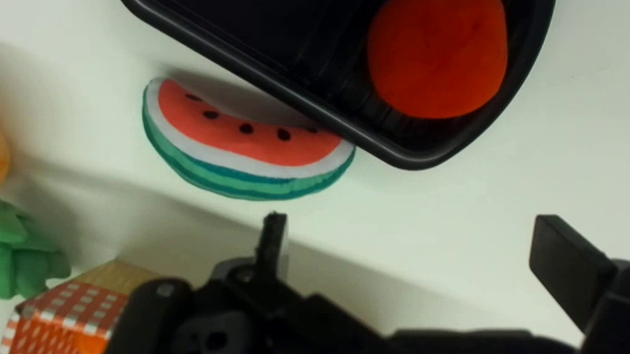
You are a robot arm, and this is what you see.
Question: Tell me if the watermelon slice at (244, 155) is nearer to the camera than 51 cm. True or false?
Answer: true

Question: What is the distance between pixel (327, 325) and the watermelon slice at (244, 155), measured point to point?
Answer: 177 mm

